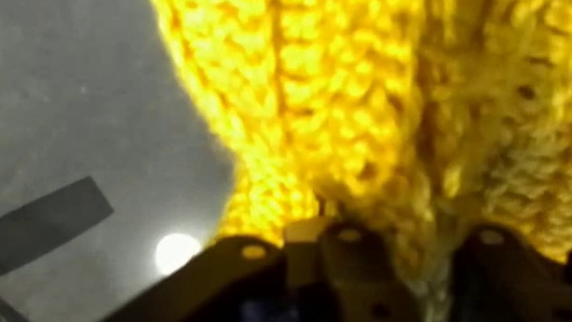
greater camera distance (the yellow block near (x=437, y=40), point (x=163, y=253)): not found
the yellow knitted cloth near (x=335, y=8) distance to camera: 13.0 cm
